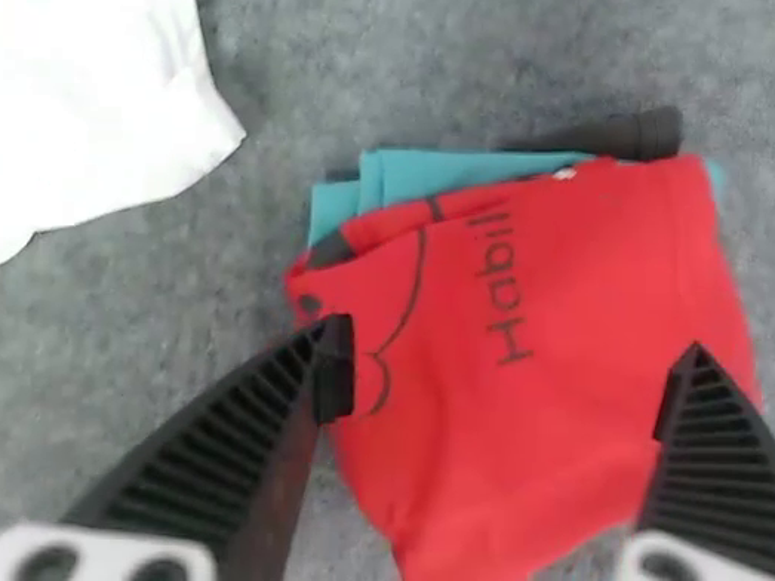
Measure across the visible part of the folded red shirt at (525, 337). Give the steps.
Actual size ~ 14.2 cm
Opposite edges: (484, 187), (581, 541)
Size in pixels = sqrt((581 - 484)**2 + (541 - 187)**2) = 367 px
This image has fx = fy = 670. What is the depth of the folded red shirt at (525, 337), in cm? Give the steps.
Depth = focal length * actual size / size in pixels = 670 * 14.2 / 367 = 25.9 cm
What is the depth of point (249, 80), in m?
0.282
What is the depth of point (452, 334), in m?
0.258
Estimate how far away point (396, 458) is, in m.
0.251
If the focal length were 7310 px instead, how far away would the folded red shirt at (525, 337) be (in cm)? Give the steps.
Depth = focal length * actual size / size in pixels = 7310 * 14.2 / 367 = 282.8 cm
